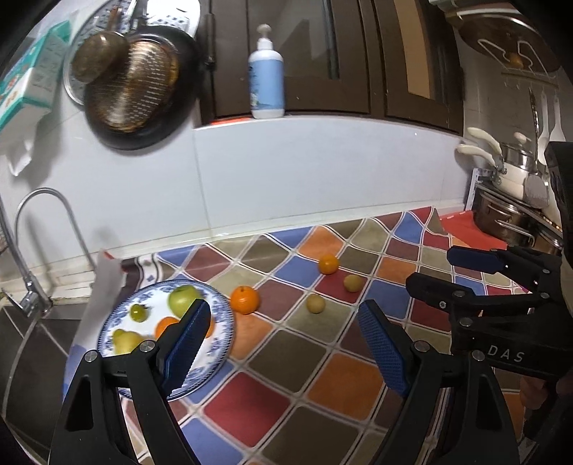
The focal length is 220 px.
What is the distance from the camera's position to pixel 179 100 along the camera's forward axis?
25.5 cm

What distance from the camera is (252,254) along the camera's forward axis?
0.402m

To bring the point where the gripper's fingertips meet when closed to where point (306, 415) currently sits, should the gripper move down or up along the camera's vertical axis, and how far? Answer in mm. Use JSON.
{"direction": "down", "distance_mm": 135}

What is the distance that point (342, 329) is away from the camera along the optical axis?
0.262 metres

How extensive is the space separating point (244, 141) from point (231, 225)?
0.157 m

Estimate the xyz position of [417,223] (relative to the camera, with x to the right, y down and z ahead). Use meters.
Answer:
(0.315, -0.046, 0.453)

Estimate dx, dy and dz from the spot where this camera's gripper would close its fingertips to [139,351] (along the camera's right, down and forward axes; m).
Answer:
(-0.058, 0.009, -0.064)

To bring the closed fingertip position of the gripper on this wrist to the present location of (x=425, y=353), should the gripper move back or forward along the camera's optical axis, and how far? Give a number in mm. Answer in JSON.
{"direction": "back", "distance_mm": 66}

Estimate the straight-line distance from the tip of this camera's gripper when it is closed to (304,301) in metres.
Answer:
0.189

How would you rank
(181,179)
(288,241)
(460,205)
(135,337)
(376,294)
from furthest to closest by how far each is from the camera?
(460,205) → (288,241) → (181,179) → (376,294) → (135,337)

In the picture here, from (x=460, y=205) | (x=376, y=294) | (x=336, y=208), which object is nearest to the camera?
(x=376, y=294)

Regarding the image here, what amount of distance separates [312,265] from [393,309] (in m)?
0.161

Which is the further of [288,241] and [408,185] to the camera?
[408,185]

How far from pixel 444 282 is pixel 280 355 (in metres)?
0.196

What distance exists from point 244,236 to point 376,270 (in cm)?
24.4

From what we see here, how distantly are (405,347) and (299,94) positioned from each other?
458mm

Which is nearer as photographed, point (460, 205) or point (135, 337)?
point (135, 337)

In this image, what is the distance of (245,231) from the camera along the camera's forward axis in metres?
0.417

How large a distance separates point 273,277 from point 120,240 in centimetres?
32.4

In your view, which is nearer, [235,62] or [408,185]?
[235,62]

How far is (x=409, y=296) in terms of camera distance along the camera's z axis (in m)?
0.295

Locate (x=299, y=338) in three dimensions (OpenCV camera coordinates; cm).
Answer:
(1.9, 11.8, 25.6)

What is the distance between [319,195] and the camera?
41.8cm

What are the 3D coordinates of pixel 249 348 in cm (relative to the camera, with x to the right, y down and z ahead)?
(-4.2, 12.8, 24.4)

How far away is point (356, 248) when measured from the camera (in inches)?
16.64

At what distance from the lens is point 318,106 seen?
393 millimetres

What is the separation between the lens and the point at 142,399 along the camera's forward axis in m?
0.045
